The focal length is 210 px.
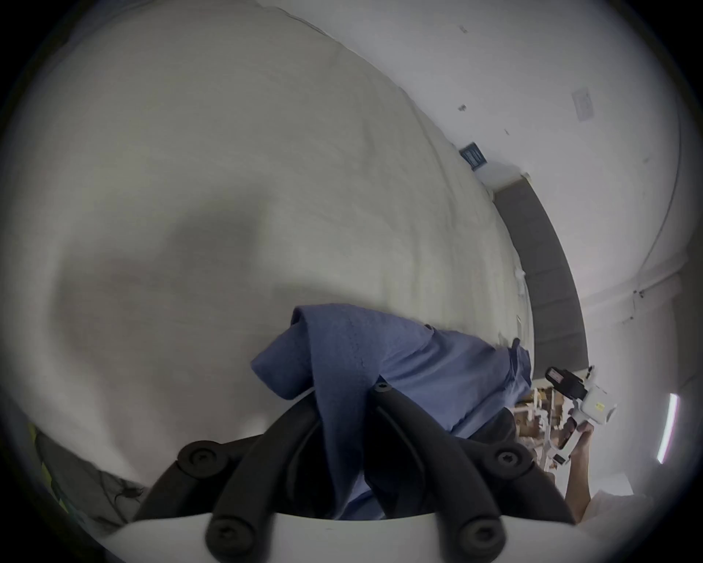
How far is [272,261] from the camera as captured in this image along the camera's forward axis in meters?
0.120

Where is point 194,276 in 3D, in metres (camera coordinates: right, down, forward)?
(-0.081, -0.003, 0.088)

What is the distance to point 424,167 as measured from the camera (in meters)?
0.331

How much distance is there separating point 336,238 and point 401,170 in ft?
0.589

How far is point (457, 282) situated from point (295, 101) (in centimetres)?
31.5

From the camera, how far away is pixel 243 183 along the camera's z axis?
0.116 metres

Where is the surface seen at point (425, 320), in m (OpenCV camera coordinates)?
(0.076, 0.039, 0.205)

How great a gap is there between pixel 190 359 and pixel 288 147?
16.8cm

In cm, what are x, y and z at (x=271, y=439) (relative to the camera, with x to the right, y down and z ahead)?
(-2.5, 5.0, 5.0)

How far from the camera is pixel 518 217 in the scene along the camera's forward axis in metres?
0.893

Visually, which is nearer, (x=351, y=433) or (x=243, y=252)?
(x=351, y=433)

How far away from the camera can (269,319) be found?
110 mm

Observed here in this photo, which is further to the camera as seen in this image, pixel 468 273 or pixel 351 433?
pixel 468 273

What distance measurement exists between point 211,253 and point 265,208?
47 mm

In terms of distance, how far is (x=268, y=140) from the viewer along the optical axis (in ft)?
0.444

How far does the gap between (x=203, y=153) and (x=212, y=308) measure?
10.5cm

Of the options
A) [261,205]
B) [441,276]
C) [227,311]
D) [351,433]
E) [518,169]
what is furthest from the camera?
[518,169]

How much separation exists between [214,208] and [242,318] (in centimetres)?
6.7

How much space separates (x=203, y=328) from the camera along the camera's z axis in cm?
8.5

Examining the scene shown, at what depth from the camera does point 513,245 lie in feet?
2.906

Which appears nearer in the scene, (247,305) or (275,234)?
(247,305)

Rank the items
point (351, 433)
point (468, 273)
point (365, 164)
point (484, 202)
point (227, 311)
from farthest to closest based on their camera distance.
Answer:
point (484, 202), point (468, 273), point (365, 164), point (227, 311), point (351, 433)

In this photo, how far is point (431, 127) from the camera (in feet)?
1.933
